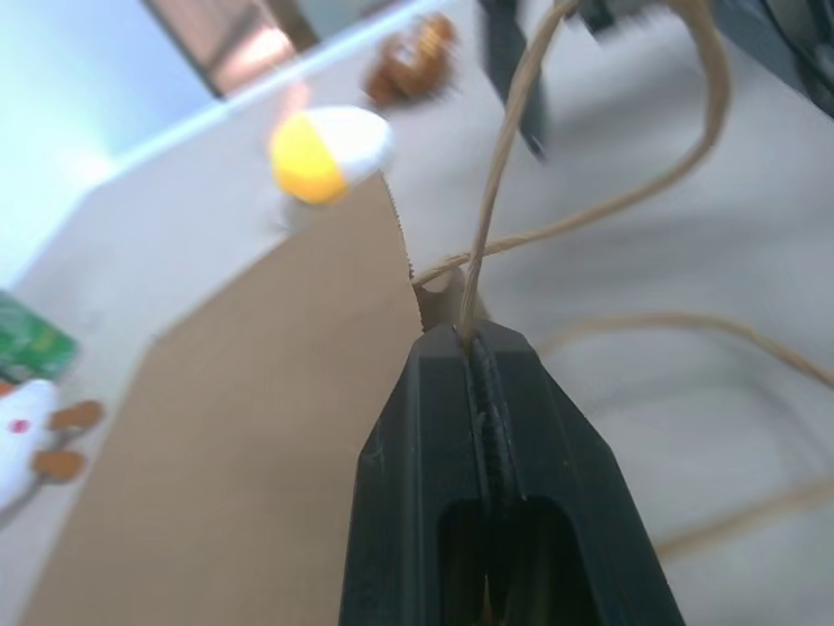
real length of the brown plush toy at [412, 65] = 10 centimeters
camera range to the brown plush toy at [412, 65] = 44 centimeters
